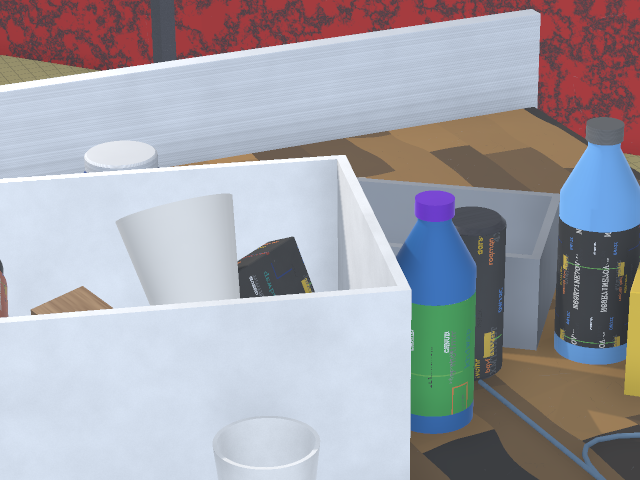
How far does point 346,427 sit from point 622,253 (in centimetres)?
31.8

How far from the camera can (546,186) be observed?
1932 millimetres

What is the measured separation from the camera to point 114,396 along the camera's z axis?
130.9cm

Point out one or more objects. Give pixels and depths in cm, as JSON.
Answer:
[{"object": "bottle", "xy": [440, 317], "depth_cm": 143.5}]

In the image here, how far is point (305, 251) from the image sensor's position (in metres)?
1.57

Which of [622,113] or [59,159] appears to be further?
[622,113]

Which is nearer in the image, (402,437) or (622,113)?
(402,437)

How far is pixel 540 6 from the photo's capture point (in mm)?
4444

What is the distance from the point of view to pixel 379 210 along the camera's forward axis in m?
1.74

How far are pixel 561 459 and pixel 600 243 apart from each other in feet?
0.63

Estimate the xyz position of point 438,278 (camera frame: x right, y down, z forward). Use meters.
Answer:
(0.088, 0.029, 1.424)

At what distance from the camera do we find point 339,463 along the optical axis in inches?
53.50

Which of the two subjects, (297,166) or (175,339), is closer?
(175,339)

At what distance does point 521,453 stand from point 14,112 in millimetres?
715

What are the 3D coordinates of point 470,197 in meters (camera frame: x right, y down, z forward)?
(0.134, -0.038, 1.710)

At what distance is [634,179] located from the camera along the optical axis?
5.047 feet

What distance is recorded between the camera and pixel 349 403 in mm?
1341

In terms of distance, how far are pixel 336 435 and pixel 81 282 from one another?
0.989 ft
